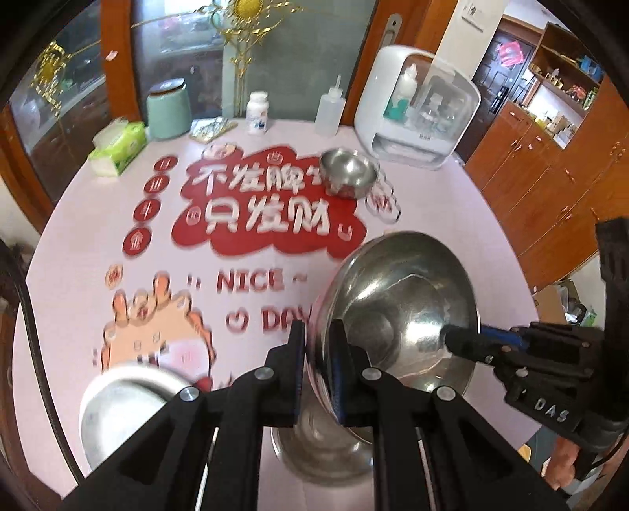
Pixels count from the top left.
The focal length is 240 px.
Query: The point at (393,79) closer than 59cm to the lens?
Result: yes
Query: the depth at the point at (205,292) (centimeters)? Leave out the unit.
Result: 30.0
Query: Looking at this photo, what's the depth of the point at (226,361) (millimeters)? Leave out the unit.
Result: 262
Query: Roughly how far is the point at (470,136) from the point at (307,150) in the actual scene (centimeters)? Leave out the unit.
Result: 283.2
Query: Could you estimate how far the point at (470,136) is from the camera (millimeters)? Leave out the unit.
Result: 2134
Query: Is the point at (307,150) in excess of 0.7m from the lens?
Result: no
